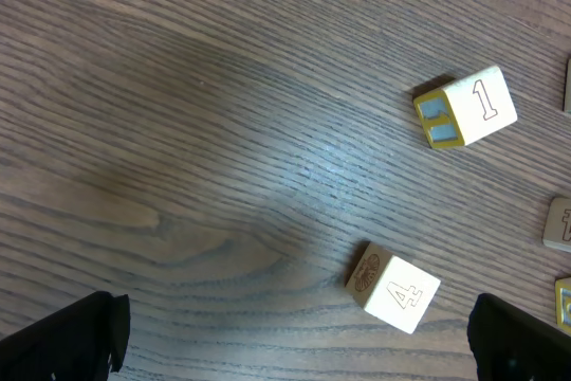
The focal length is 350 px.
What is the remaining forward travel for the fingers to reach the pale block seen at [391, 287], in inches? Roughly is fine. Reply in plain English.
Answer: Along where the gripper points, the separation between its tips and the pale block seen at [391, 287] is 2in.
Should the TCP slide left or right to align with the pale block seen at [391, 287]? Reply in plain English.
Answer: The pale block seen at [391, 287] lies to the gripper's right.
